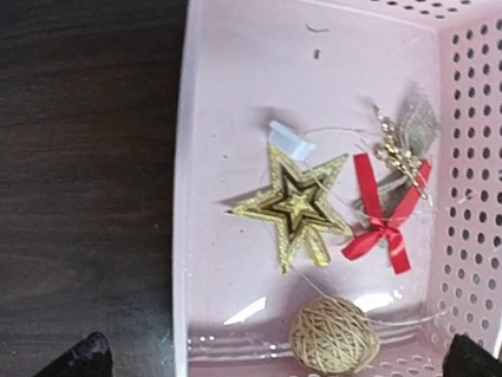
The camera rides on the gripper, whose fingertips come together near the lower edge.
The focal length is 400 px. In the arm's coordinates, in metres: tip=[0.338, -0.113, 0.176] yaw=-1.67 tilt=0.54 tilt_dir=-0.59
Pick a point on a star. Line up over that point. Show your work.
Star: at (294, 203)
Spot straight below the gripper: (210, 250)
Offset right in the picture: about 0.055 m
Offset up in the picture: about 0.031 m
Picture right, in the arm's axes = (cos(yaw), sin(yaw)) = (cos(-1.67), sin(-1.67)) = (-0.099, -0.995)
Picture up, in the arm's axes = (-sin(yaw), cos(yaw)) = (0.995, -0.099)
Move = offset right * picture right + offset up * picture up = 0.055 * (-0.099, -0.995) + 0.031 * (0.995, -0.099) = (0.025, -0.058) m
Goal = tip + move = (0.338, -0.113) + (0.025, -0.058) = (0.363, -0.171) m
Length of the move = sqrt(0.025^2 + (-0.058)^2) = 0.063 m
Already lined up (within 0.02 m)? 0.063 >= 0.02, so no
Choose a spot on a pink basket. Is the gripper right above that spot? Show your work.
Pink basket: at (302, 39)
Spot straight below the gripper: (210, 250)
Offset right in the picture: about 0.062 m
Offset up in the picture: about 0.143 m
Picture right, in the arm's axes = (cos(yaw), sin(yaw)) = (cos(-1.67), sin(-1.67)) = (-0.099, -0.995)
Picture up, in the arm's axes = (-sin(yaw), cos(yaw)) = (0.995, -0.099)
Move = offset right * picture right + offset up * picture up = 0.062 * (-0.099, -0.995) + 0.143 * (0.995, -0.099) = (0.136, -0.076) m
Goal = tip + move = (0.338, -0.113) + (0.136, -0.076) = (0.474, -0.189) m
Length of the move = sqrt(0.136^2 + (-0.076)^2) = 0.156 m
Lined up (within 0.02 m)? 0.156 >= 0.02, so no
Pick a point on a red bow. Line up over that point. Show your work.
Red bow: at (380, 228)
Spot straight below the gripper: (210, 250)
Offset right in the picture: about 0.121 m
Offset up in the picture: about 0.010 m
Picture right, in the arm's axes = (cos(yaw), sin(yaw)) = (cos(-1.67), sin(-1.67)) = (-0.099, -0.995)
Picture up, in the arm's axes = (-sin(yaw), cos(yaw)) = (0.995, -0.099)
Move = offset right * picture right + offset up * picture up = 0.121 * (-0.099, -0.995) + 0.010 * (0.995, -0.099) = (-0.002, -0.121) m
Goal = tip + move = (0.338, -0.113) + (-0.002, -0.121) = (0.336, -0.234) m
Length of the move = sqrt((-0.002)^2 + (-0.121)^2) = 0.121 m
Already lined up (within 0.02 m)? 0.121 >= 0.02, so no
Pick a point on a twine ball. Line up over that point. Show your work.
Twine ball: at (333, 339)
Spot straight below the gripper: (210, 250)
Offset right in the picture: about 0.071 m
Offset up in the picture: about -0.055 m
Picture right, in the arm's axes = (cos(yaw), sin(yaw)) = (cos(-1.67), sin(-1.67)) = (-0.099, -0.995)
Picture up, in the arm's axes = (-sin(yaw), cos(yaw)) = (0.995, -0.099)
Move = offset right * picture right + offset up * picture up = 0.071 * (-0.099, -0.995) + (-0.055) * (0.995, -0.099) = (-0.062, -0.065) m
Goal = tip + move = (0.338, -0.113) + (-0.062, -0.065) = (0.276, -0.178) m
Length of the move = sqrt((-0.062)^2 + (-0.065)^2) = 0.090 m
Already lined up (within 0.02 m)? 0.090 >= 0.02, so no
